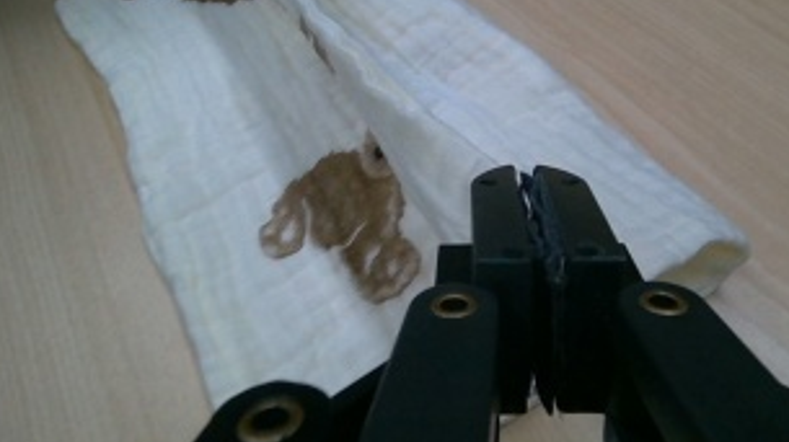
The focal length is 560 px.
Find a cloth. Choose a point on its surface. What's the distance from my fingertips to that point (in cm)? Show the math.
Where the fingertips would meet: at (522, 205), depth ≈ 11.2 cm
Cloth: at (358, 81), depth ≈ 18.7 cm
Ahead = object depth − fingertip depth = 18.7 − 11.2 = 7.5 cm
Right of the fingertips ≈ -4.8 cm
Down from the fingertips ≈ -3.7 cm
Distance = √(ahead² + right² + down²) = √(7.5² + (-4.8)² + (-3.7)²) = 9.6 cm
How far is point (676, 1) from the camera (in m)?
0.258
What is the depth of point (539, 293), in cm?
8.3
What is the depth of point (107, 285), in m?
0.187
